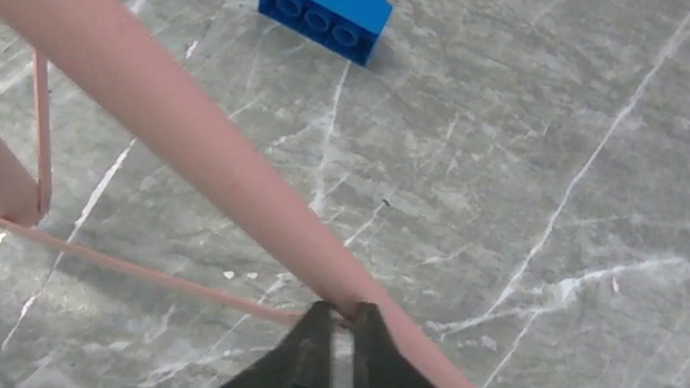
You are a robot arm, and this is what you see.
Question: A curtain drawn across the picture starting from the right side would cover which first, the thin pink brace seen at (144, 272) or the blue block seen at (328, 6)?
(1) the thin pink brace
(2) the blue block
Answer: 2

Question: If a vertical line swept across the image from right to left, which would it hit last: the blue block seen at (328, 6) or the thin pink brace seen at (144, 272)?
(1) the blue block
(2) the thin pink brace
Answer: 2

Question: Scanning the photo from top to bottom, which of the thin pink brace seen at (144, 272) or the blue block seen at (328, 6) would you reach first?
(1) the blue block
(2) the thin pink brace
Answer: 1

